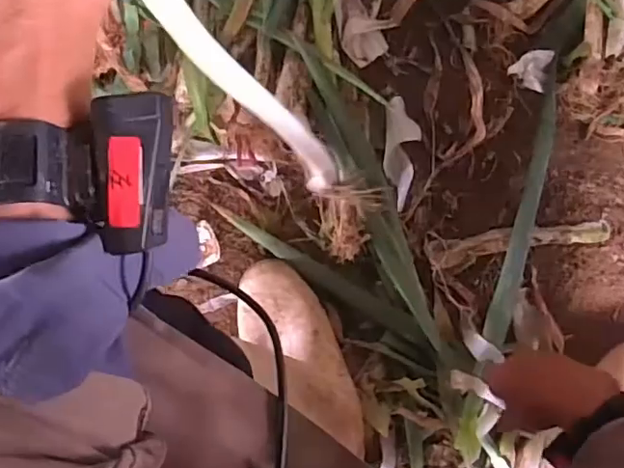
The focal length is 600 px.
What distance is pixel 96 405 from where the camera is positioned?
0.805 feet

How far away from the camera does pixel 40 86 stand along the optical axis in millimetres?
232

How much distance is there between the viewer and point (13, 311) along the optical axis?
0.204m

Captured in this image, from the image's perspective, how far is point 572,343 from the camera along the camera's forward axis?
2.480ft

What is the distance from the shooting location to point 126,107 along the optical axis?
23.9 cm

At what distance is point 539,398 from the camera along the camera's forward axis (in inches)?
18.54

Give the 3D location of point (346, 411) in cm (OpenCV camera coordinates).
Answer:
(3.7, 18.5, 60.2)

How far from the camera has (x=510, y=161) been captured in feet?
2.579

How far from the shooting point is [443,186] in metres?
0.774

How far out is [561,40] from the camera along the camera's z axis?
795 millimetres
